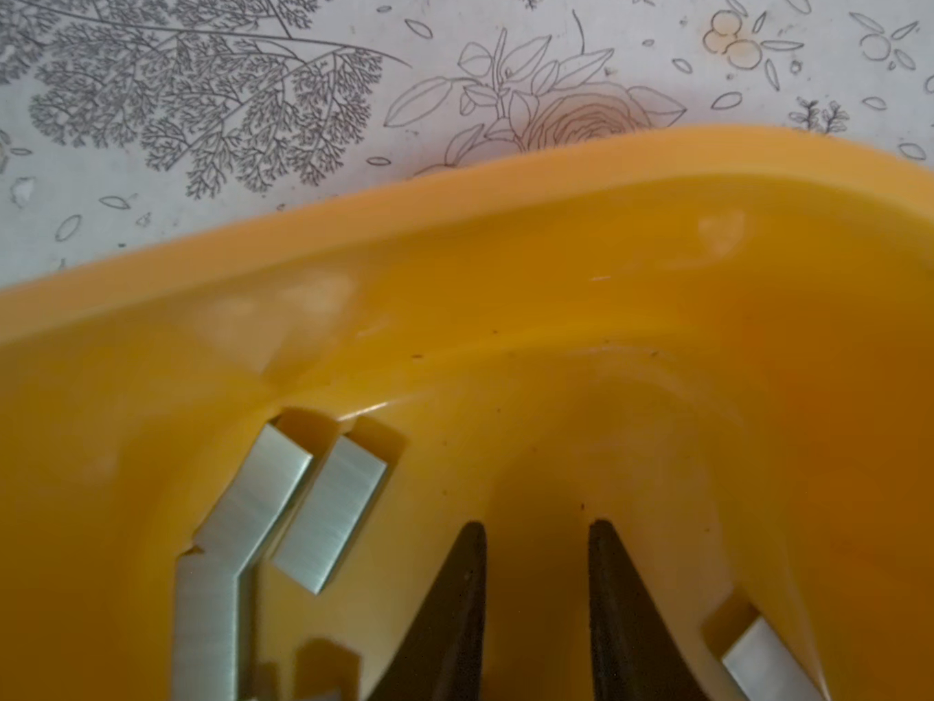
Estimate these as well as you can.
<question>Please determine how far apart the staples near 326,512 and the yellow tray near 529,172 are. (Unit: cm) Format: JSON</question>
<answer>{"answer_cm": 8}</answer>
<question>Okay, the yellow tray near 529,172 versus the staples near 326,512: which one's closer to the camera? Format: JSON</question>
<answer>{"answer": "yellow tray"}</answer>
